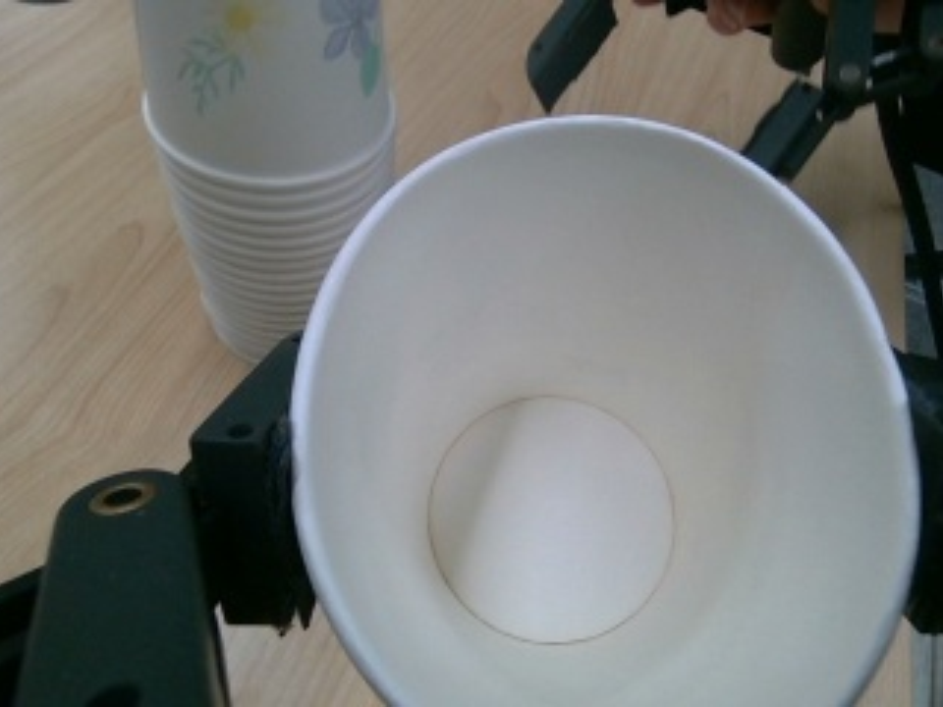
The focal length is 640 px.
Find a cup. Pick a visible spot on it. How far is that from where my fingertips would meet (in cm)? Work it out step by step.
Where the fingertips would meet: pixel (564, 396), depth ≈ 11.4 cm
Cup: pixel (593, 296), depth ≈ 10.4 cm
Ahead = object depth - fingertip depth = 10.4 - 11.4 = -1.0 cm
Right of the fingertips ≈ 0.4 cm
Down from the fingertips ≈ -1.7 cm
Straight-line distance = sqrt(ahead^2 + right^2 + down^2) = sqrt((-1.0)^2 + 0.4^2 + (-1.7)^2) = 2.0 cm
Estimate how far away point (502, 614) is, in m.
0.115
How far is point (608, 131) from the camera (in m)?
0.086
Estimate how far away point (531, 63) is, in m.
0.209
